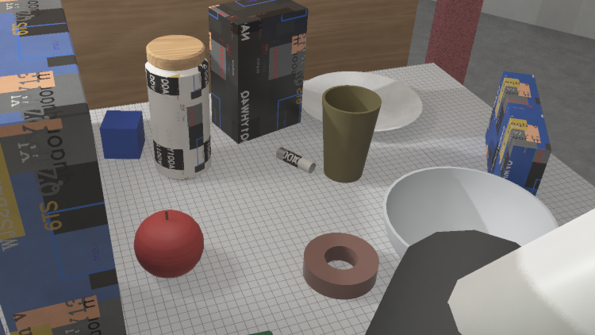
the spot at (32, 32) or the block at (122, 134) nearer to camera the spot at (32, 32)
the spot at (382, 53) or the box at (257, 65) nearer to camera the box at (257, 65)
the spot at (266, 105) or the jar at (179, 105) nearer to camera the jar at (179, 105)
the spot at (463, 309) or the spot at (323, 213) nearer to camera the spot at (463, 309)
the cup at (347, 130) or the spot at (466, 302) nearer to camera the spot at (466, 302)
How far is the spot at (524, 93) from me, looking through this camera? about 27.8 in
